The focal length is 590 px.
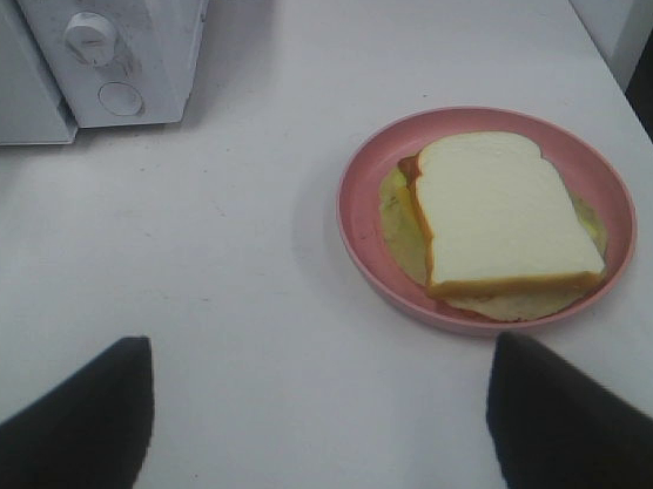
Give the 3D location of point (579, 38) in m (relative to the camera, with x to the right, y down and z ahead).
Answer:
(0.257, -0.210, 0.596)

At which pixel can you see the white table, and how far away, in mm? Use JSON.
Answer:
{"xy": [239, 259], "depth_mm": 440}

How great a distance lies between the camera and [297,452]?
34.9 cm

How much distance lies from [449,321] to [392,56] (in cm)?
32.8

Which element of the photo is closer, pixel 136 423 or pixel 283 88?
pixel 136 423

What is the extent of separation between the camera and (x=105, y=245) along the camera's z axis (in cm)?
45.5

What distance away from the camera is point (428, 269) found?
0.38 meters

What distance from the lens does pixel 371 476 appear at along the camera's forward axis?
338 millimetres

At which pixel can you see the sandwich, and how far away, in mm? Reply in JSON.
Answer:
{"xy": [502, 230], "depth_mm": 384}

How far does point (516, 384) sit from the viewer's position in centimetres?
10.8

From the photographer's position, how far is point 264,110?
1.796 feet

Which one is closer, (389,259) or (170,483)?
(170,483)

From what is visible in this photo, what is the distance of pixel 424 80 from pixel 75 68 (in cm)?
31.2

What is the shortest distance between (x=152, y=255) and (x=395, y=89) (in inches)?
10.87

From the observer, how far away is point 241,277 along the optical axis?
42.9cm

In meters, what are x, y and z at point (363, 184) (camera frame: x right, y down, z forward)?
(0.029, -0.047, 0.459)

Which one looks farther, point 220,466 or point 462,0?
point 462,0

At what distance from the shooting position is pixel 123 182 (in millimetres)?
498

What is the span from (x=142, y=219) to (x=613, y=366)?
353 millimetres
